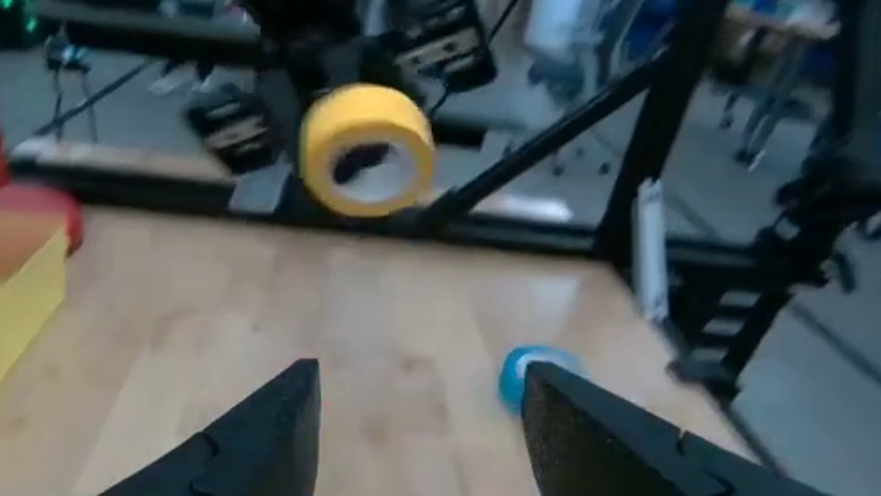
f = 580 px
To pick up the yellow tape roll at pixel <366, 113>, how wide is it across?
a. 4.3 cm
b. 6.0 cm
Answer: b
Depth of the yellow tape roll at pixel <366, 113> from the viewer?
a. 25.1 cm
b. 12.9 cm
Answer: a
